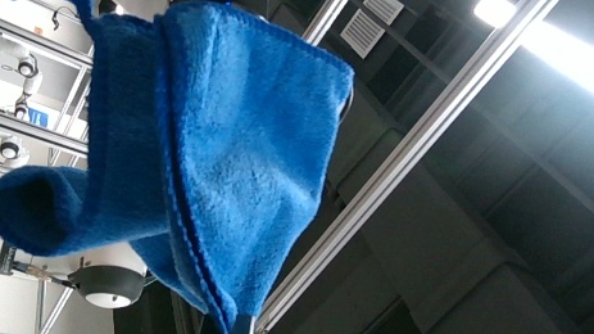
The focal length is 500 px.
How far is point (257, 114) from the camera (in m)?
0.185
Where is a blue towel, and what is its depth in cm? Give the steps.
Pixel: (216, 107)
Edges: (99, 246), (204, 3)
Span in the image = sqrt((204 - 99)^2 + (246 - 3)^2) = 265 px
Real span: about 8.6 cm
Depth = focal length * real span / span in the image = 500 * 8.6 / 265 = 16.2 cm
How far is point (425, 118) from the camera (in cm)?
100.9
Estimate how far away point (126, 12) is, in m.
0.365
